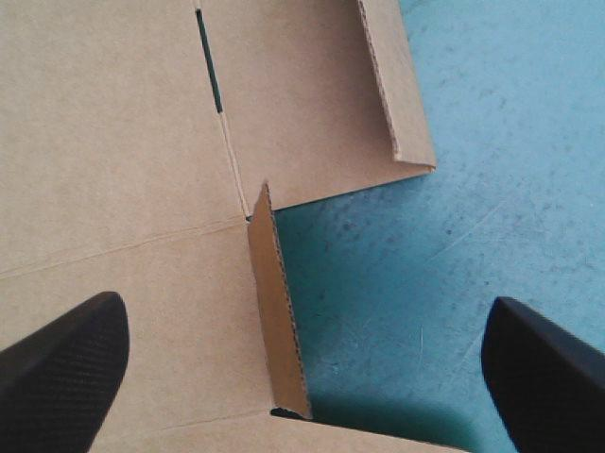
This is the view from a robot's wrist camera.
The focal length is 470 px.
Operator: Estimate the camera's range to the spot at 268,104. Answer in centimetres. Round it.
Robot: about 26 centimetres
Operator: Estimate depth: the spot at 226,354. Answer in centimetres. Round it.
Robot: about 26 centimetres
Operator: Checking: how far is the spot at 596,127 from my camera right now? Answer in centimetres. Round it.
Robot: about 23 centimetres
Operator: distance the spot at 268,104 and the spot at 523,267
Answer in centimetres. Round it.
Robot: about 16 centimetres
